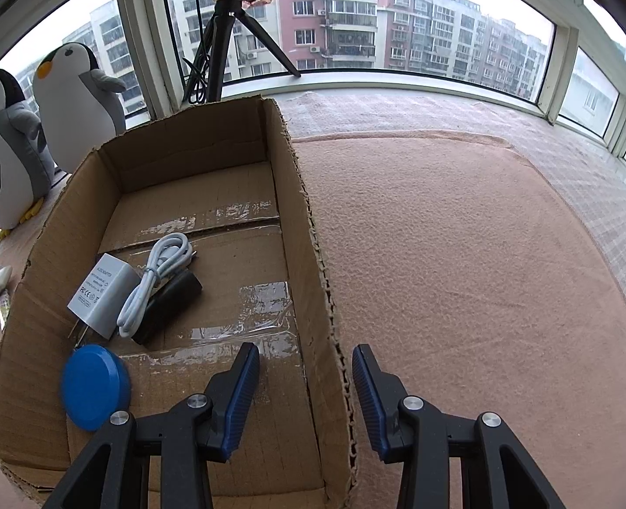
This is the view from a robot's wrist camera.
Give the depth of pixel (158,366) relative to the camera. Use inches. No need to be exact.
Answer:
Roughly 5 inches.
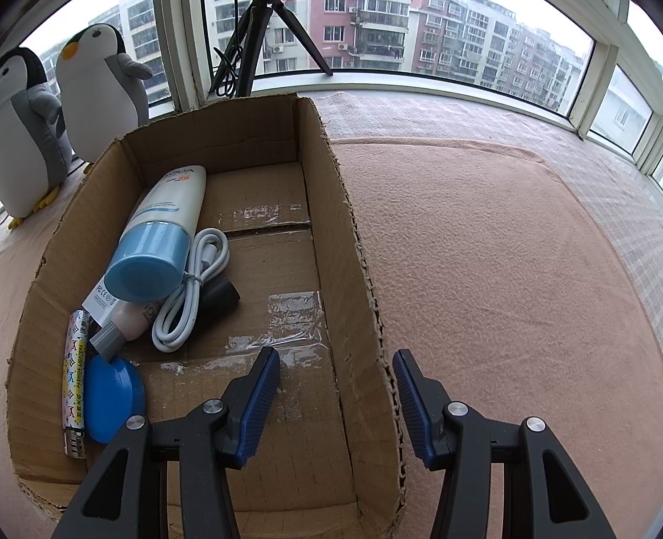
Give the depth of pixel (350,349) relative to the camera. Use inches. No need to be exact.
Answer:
Roughly 4 inches.
